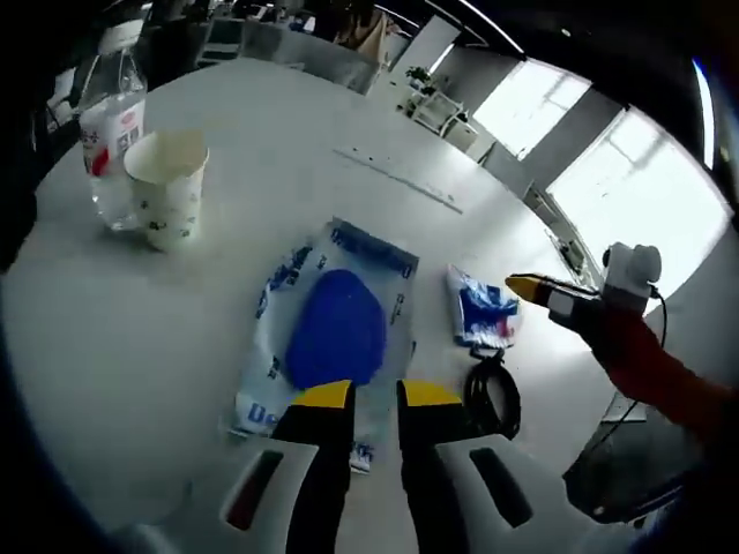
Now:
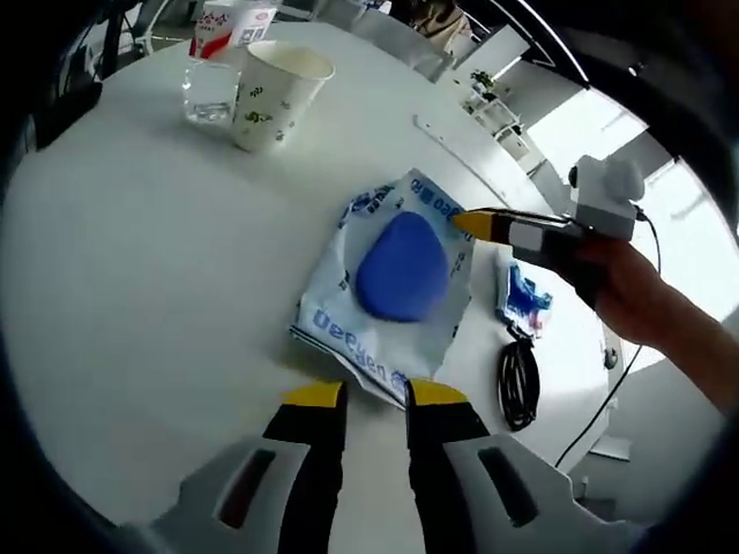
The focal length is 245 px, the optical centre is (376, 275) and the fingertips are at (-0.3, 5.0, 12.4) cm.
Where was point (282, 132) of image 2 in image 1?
[185, 229]
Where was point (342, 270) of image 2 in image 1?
[269, 359]
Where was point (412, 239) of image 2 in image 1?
[340, 299]
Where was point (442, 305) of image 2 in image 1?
[384, 360]
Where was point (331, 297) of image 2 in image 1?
[264, 389]
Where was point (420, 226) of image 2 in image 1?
[348, 282]
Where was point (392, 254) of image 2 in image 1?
[320, 324]
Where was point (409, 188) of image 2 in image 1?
[330, 242]
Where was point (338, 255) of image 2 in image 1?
[262, 345]
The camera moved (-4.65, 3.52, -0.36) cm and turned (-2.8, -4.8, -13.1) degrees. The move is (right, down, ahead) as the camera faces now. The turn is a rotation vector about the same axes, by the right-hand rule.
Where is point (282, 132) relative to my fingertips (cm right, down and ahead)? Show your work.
In image 1: (185, 229)
Lens distortion: too large to triangulate
Depth by eye ≈ 15.0 cm
Right of the camera ≈ -7.1 cm
Down from the camera ≈ -10.7 cm
From the fingertips = (right, down, depth) − fingertips = (-7.1, -10.7, 15.0) − (-0.3, 5.0, 12.4) = (-6.8, -15.7, 2.6) cm
Between the fingers? no
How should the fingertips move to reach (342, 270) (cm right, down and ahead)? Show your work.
In image 1: (269, 359)
Lens distortion: too large to triangulate
Depth by eye ≈ 15.1 cm
Right of the camera = (x − centre x) × depth / focal length = (342 − 376) × 15.1 / 245 = -2.1 cm
Down from the camera = (y − centre y) × depth / focal length = (270 − 275) × 15.1 / 245 = -0.3 cm
From the fingertips = (right, down, depth) − fingertips = (-2.1, -0.3, 15.1) − (-0.3, 5.0, 12.4) = (-1.8, -5.3, 2.7) cm
Between the fingers? no
